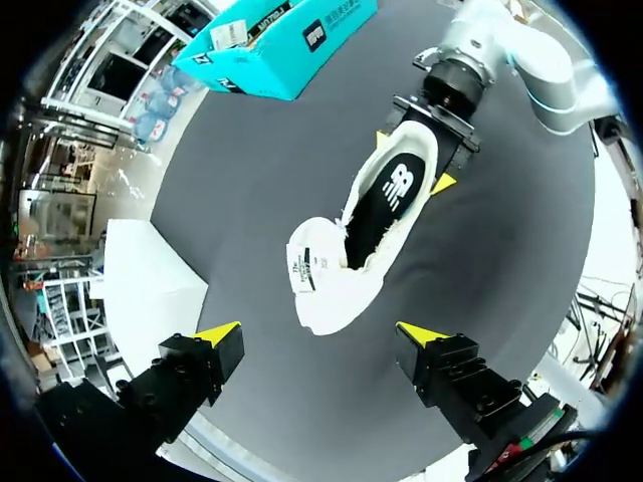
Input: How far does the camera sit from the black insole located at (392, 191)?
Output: 252 mm
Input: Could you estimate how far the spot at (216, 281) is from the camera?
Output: 379 mm
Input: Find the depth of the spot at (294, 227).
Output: 328 mm
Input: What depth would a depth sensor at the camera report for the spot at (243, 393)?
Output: 375 mm
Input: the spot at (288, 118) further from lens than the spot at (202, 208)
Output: Nope
